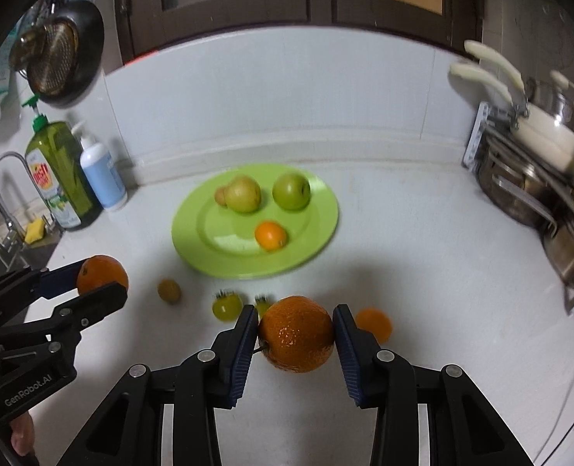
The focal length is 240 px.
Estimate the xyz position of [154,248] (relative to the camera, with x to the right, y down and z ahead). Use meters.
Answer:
(-0.185, 0.019, 0.297)

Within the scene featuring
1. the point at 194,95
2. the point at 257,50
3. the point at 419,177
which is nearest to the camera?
the point at 257,50

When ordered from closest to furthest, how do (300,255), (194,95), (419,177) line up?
1. (300,255)
2. (194,95)
3. (419,177)

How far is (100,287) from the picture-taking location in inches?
4.28

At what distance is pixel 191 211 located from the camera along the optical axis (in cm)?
32.1

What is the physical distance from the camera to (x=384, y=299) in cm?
22.6

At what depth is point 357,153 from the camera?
0.419m

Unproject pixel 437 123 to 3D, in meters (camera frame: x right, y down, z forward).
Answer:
(0.301, -0.229, 0.379)

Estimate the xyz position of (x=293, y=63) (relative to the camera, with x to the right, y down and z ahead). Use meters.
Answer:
(0.007, -0.271, 0.310)

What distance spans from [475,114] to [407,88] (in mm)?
190

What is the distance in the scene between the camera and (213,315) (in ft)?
0.736

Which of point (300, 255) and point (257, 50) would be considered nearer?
point (300, 255)

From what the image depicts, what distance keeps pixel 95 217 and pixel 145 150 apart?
0.549 feet

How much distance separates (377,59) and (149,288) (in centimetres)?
47.9

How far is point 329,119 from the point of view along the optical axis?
0.384 meters

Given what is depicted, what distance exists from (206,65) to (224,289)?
1.116 ft

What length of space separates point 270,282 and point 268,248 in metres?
0.037

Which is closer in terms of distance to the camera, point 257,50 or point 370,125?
point 257,50

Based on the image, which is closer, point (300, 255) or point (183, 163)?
point (300, 255)

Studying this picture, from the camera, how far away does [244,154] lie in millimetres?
409

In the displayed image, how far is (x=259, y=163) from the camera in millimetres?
424

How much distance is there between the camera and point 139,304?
0.235 m

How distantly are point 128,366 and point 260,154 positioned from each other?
381 mm
